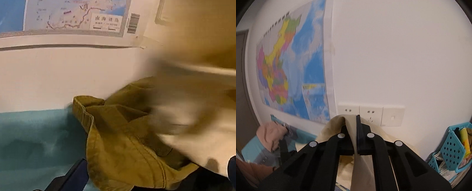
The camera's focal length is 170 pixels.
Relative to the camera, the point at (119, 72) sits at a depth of 0.279 m.
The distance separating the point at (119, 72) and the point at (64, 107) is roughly 0.106 m.
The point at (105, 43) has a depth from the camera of 0.251 m.
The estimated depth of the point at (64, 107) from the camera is 0.275 m.
